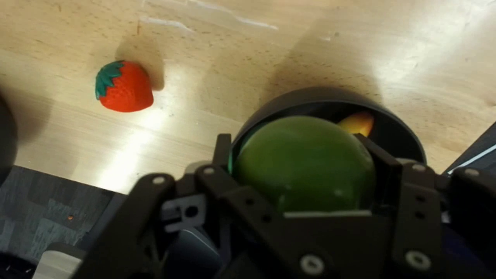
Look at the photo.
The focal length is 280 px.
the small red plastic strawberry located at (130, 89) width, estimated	4.6 cm
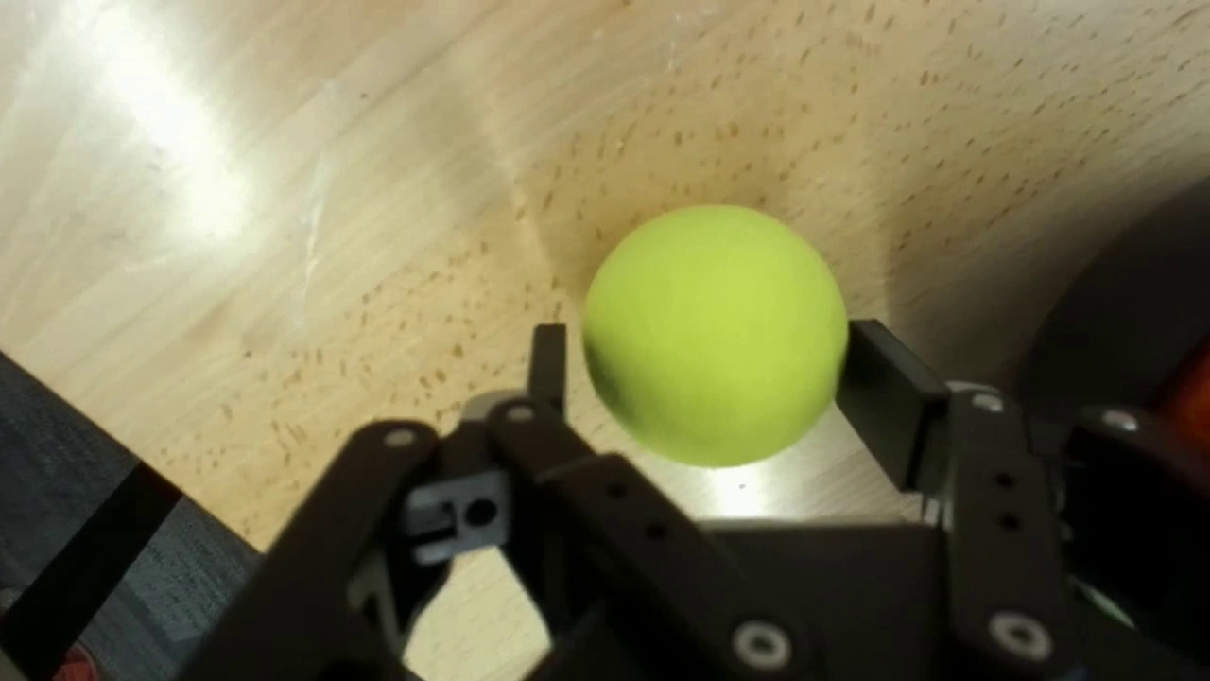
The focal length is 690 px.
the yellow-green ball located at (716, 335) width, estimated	5.7 cm
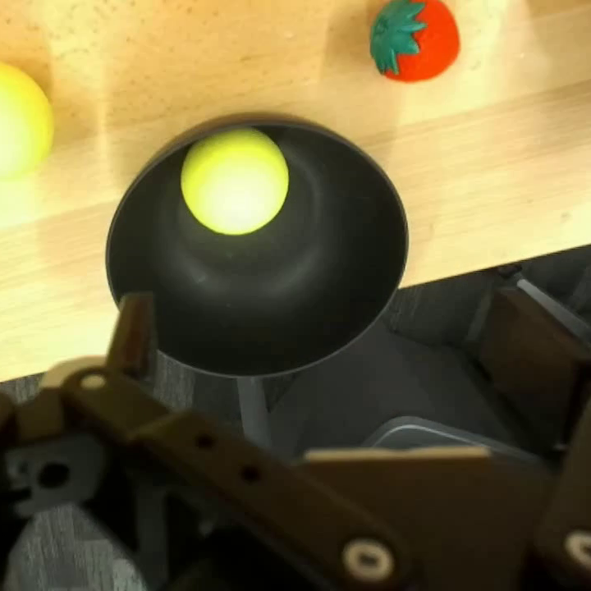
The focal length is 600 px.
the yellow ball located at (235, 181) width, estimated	5.9 cm
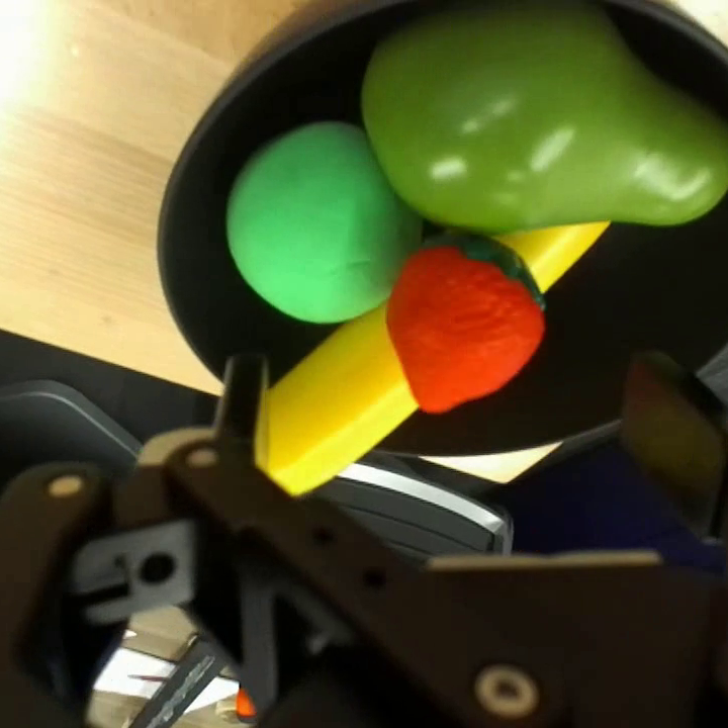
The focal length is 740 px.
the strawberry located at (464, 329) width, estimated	3.9 cm
